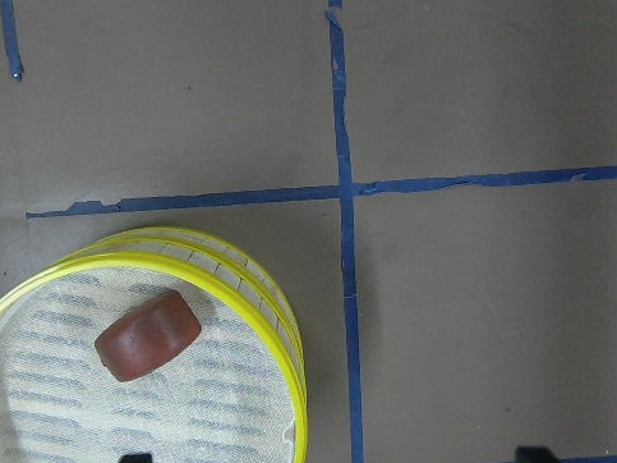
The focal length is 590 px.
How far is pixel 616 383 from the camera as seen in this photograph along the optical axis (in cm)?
48.9

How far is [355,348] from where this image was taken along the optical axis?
47.9 centimetres

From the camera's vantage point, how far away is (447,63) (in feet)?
1.479

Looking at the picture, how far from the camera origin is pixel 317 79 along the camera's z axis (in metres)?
0.450

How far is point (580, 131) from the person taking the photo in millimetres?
461

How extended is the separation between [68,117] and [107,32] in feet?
0.229

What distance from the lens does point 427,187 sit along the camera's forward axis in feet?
1.518

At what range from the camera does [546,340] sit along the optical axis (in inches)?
18.98

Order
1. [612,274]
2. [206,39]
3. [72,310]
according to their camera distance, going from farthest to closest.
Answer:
[612,274], [206,39], [72,310]

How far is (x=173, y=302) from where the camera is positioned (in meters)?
0.368

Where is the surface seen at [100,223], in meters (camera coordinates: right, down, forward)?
(-0.163, -0.007, 0.460)

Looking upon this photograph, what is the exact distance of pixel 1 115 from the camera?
0.446 metres

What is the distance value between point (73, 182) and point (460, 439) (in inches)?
14.72

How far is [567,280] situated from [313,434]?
0.238 meters

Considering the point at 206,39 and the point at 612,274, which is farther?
the point at 612,274

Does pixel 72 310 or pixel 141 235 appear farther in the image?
pixel 141 235

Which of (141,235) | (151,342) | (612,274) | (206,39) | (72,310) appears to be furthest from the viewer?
(612,274)

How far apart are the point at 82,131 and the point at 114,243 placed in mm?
118

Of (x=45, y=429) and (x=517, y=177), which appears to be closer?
(x=45, y=429)

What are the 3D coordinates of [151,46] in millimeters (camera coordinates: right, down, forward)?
(-117, -137, 443)

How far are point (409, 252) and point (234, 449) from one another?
198 mm

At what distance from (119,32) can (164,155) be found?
95mm

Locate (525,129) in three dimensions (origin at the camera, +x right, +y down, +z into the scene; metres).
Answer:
(0.164, -0.077, 0.459)
